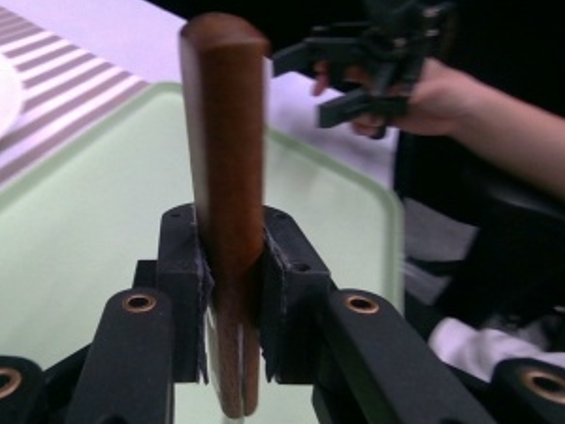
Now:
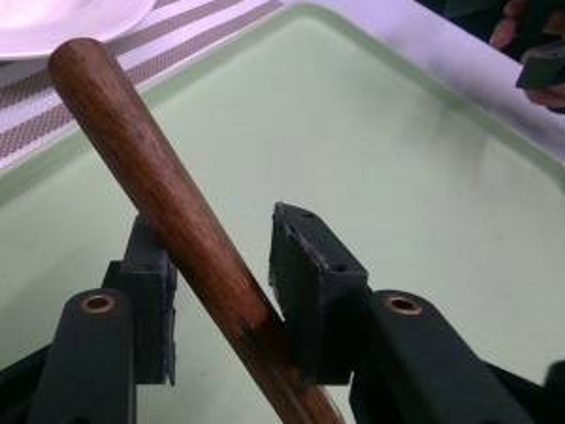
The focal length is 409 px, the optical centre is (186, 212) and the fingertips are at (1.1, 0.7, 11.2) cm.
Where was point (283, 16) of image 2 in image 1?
[148, 94]
